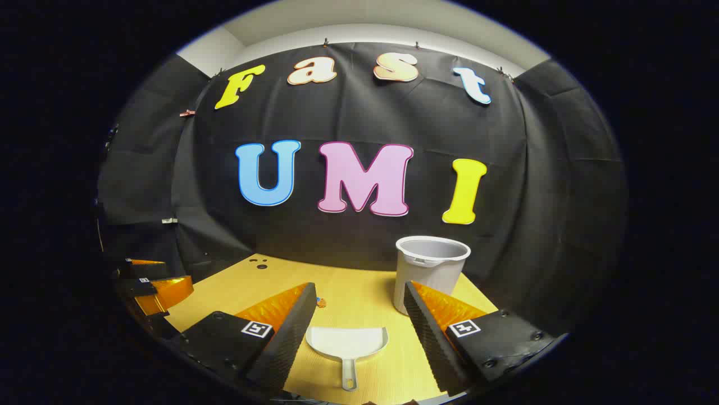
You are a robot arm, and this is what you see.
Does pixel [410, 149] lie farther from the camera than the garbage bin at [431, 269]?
Yes.
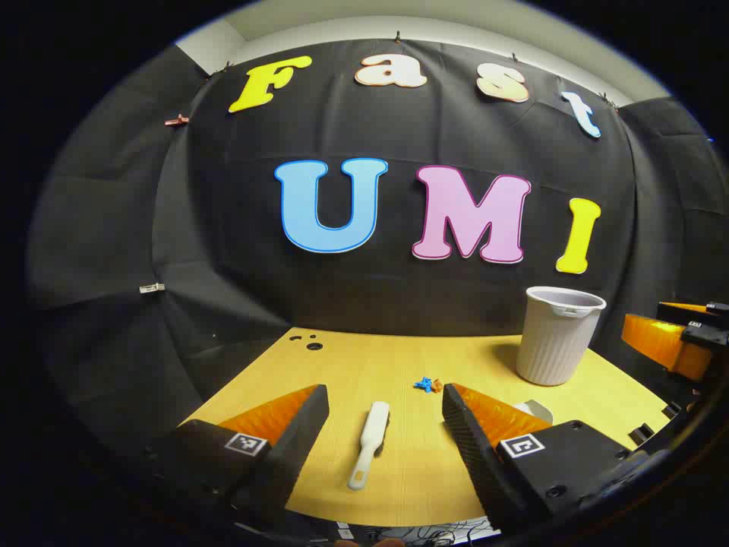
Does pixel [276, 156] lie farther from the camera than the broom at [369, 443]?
Yes.
